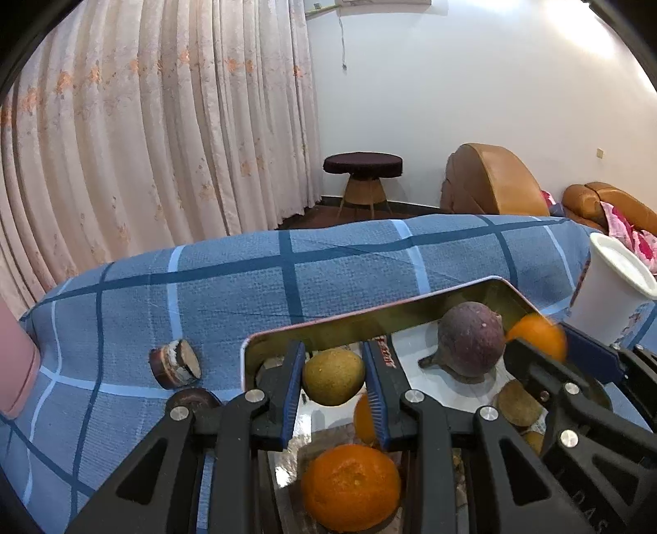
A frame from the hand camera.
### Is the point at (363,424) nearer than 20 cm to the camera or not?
Yes.

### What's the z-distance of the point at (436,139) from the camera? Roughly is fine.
Around 183 cm.

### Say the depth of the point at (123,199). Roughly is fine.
Around 73 cm.

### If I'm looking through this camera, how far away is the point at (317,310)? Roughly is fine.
Around 19 cm.

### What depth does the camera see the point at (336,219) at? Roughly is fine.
Around 214 cm.

